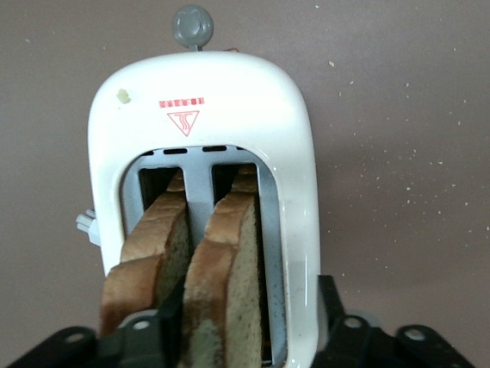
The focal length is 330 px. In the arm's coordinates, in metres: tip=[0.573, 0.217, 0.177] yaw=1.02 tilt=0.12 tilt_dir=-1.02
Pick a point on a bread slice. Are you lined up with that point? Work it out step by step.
Bread slice: at (222, 331)
Where the gripper would land: (259, 279)
Error right in the image ≈ -0.010 m
Error up in the image ≈ 0.002 m
Image right, in the arm's axes = (cos(yaw), sin(yaw)) = (cos(1.02), sin(1.02)) = (0.523, 0.852)
Image up, in the arm's axes = (-sin(yaw), cos(yaw)) = (-0.852, 0.523)
Move = error right * image right + error up * image up = -0.010 * (0.523, 0.852) + 0.002 * (-0.852, 0.523) = (-0.007, -0.007) m
Goal = tip + move = (0.573, 0.217) + (-0.007, -0.007) = (0.566, 0.210) m
Distance to move = sqrt((-0.007)^2 + (-0.007)^2) = 0.010 m
Lined up (within 0.02 m)? 0.010 < 0.02, so yes
